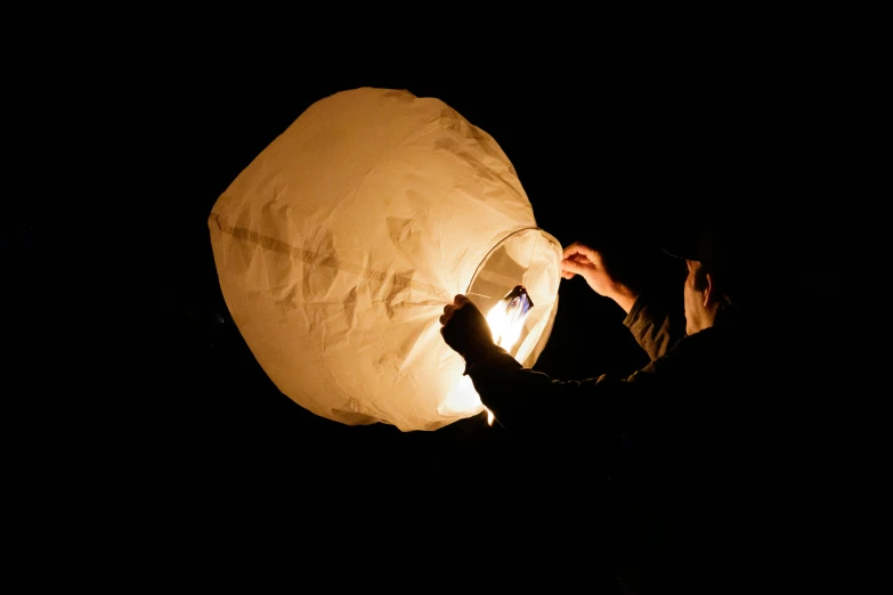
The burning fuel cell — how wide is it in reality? Somewhere near 3.3 in.
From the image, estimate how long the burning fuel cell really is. My estimate is 6.0 in.
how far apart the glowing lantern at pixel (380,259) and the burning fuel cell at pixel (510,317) Around 13.8 in, point to point.
